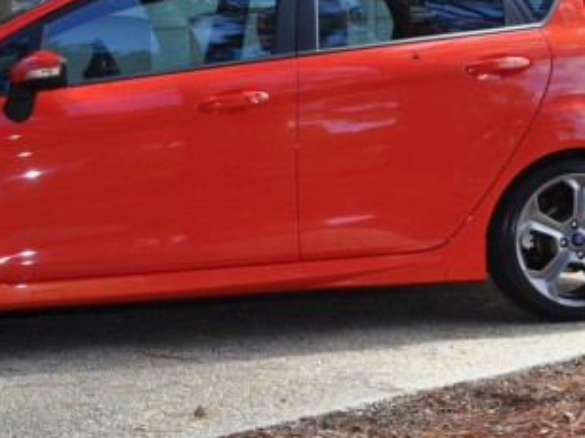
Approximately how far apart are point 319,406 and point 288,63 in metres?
1.52

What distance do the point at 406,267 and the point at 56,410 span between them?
1656 mm

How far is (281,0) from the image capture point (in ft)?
17.8

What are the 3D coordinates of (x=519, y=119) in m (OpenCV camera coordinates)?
(0.91, -0.40, 5.51)

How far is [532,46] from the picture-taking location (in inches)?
220

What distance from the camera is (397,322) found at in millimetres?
5826

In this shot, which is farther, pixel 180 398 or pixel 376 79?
pixel 376 79

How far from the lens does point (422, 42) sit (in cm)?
551

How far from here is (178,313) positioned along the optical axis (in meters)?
6.10

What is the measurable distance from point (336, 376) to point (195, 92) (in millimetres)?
1225

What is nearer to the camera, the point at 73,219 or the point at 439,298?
the point at 73,219

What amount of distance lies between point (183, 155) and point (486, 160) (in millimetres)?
1234

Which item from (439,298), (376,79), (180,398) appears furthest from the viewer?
(439,298)

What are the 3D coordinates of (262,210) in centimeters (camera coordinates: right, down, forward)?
(-12, -3, 525)

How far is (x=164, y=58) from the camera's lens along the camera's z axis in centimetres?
528

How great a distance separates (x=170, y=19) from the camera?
5.31 metres

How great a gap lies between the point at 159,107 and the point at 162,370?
1.00m

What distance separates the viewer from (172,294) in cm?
522

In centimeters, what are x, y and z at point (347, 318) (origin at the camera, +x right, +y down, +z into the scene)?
(23, 43, 591)

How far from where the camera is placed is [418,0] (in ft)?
18.3

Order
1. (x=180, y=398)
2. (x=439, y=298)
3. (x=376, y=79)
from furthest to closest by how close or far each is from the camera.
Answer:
1. (x=439, y=298)
2. (x=376, y=79)
3. (x=180, y=398)

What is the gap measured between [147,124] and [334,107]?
2.44 ft
